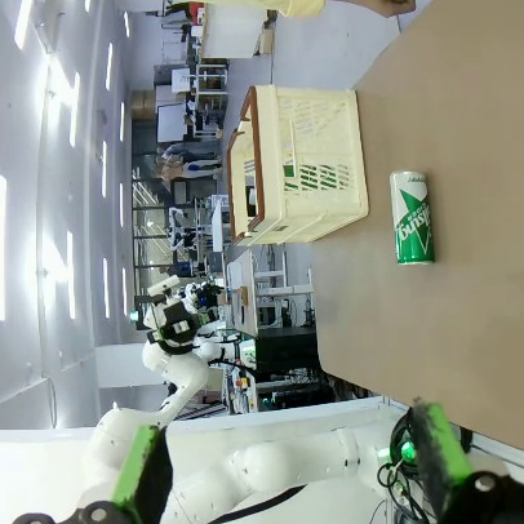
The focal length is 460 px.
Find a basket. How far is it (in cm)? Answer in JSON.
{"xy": [302, 163], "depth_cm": 79.9}
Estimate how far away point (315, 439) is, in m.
0.988
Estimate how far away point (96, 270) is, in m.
4.835
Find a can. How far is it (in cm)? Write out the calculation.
Position in the image: (412, 216)
Edges: (406, 172), (415, 262)
Size in the image = √((415 − 406)² + (262 − 172)²) = 90 px
Actual size ≈ 12.6 cm
Depth = focal length × actual size / size in the image = 460 × 12.6 / 90 = 64.4 cm
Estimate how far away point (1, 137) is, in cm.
286.4
